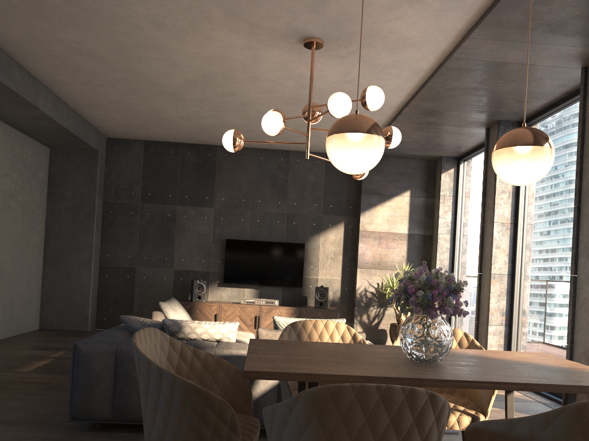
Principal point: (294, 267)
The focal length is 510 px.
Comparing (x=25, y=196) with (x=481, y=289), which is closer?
(x=481, y=289)

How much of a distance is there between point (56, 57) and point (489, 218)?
504 centimetres

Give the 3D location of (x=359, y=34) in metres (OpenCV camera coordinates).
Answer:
(0.52, -1.89, 4.12)

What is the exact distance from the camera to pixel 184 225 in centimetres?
814

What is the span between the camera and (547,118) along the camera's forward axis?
547 centimetres

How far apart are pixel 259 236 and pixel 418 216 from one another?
8.48 ft

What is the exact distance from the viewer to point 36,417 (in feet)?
11.5

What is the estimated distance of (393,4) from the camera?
3.64 meters

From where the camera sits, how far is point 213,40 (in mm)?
4386

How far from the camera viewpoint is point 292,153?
27.0 feet

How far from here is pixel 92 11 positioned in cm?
400

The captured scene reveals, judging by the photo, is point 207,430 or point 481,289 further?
point 481,289

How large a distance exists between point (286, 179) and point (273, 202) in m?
0.43

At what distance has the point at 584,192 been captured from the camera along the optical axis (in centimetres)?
432

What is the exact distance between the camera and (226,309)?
765 centimetres

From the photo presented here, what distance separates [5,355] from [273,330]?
12.0 feet

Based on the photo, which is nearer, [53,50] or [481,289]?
[53,50]

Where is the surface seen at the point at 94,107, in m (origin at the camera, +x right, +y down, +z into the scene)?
(-2.57, -2.05, 6.52)

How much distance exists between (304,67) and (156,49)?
1378mm

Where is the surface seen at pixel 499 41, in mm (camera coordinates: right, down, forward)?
(1618, -1782, 4009)

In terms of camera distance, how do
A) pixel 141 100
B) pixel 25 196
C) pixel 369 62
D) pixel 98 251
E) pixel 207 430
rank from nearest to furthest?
pixel 207 430, pixel 369 62, pixel 141 100, pixel 25 196, pixel 98 251

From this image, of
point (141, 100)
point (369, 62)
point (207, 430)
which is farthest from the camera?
point (141, 100)

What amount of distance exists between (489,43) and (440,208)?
3.96m
